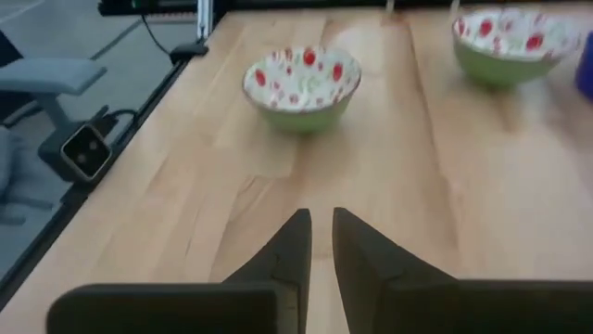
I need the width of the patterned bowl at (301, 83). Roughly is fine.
approx. 110 millimeters
